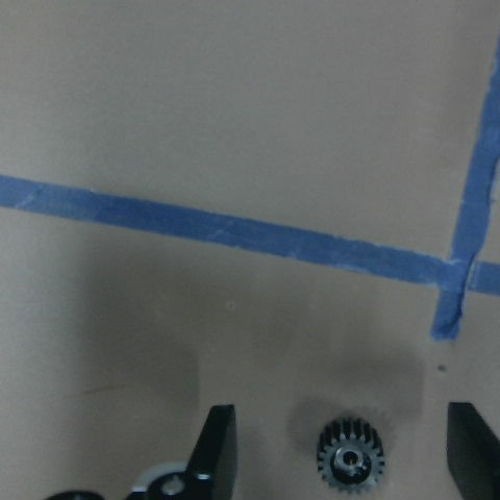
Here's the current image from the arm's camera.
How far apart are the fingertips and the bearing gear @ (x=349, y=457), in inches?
About 0.5 in.
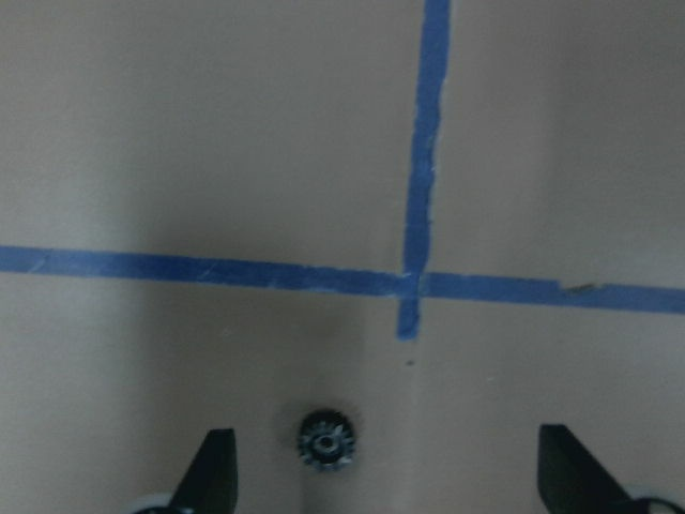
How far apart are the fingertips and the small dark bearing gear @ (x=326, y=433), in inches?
About 1.4 in.
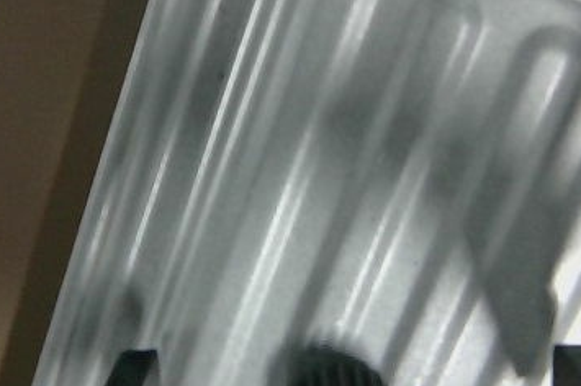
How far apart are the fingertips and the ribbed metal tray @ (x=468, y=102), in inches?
About 2.6 in.
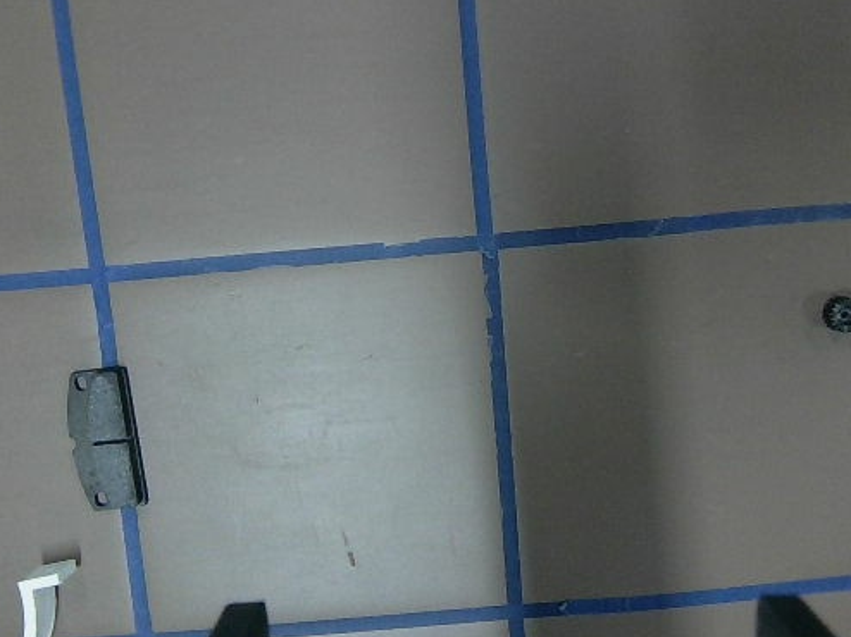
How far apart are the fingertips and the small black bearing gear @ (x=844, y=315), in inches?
About 15.8 in.
